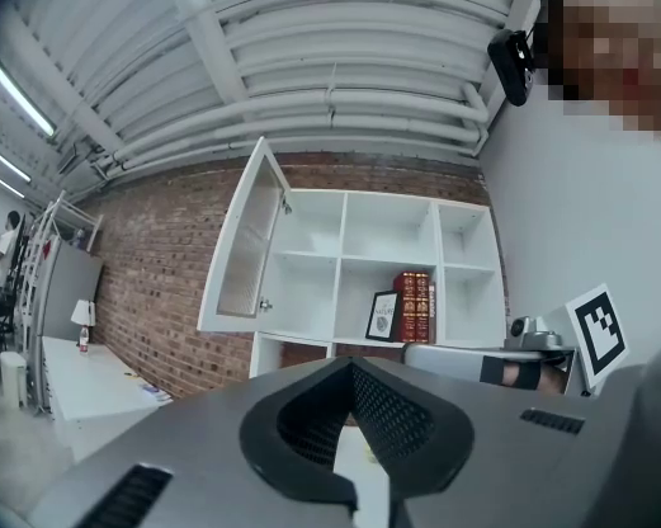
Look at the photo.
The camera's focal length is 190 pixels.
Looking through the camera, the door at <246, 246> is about 60 centimeters away.
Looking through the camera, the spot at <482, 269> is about 66 centimeters away.
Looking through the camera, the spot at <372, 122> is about 102 centimeters away.
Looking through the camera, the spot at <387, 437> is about 7 centimeters away.
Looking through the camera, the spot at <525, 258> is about 76 centimeters away.
